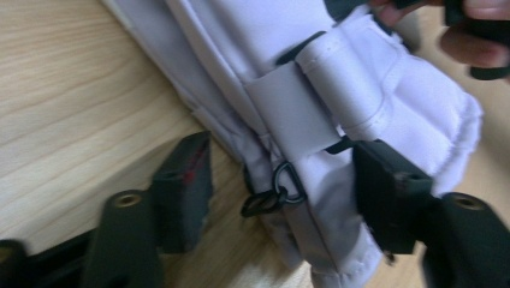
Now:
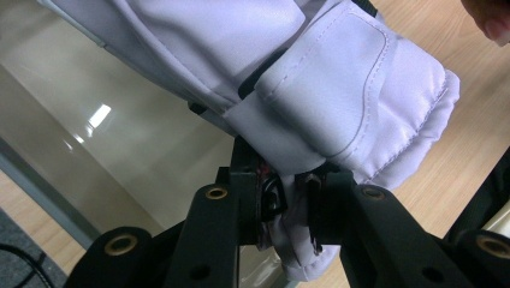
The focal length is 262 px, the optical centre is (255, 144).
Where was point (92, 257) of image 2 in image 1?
on the gripper
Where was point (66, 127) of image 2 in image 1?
out of view
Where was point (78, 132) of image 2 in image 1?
out of view
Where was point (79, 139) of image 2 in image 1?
out of view
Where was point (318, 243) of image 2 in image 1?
on the gripper
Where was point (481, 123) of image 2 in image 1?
out of view
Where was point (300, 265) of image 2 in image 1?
moved
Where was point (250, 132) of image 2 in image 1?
moved
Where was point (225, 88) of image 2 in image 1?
moved
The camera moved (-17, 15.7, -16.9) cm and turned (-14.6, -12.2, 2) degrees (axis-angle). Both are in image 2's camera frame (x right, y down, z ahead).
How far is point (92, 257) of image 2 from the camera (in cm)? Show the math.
Match in image 1: it moves with the camera, so can't triangulate
Depth by eye ≈ 5.3 cm
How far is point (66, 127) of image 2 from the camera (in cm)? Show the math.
Match in image 1: out of view, so can't triangulate
Depth by eye ≈ 18.3 cm
